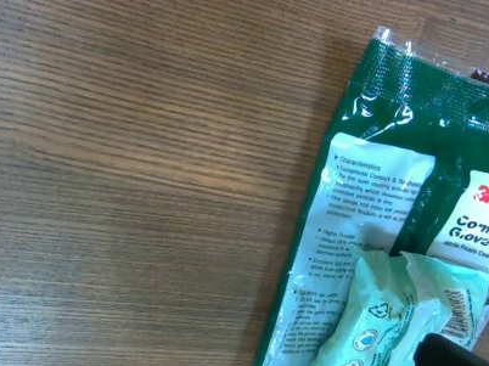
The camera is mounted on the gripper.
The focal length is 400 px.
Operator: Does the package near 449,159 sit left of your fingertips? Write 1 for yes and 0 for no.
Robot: 0
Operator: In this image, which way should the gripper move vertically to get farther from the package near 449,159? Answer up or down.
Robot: Down
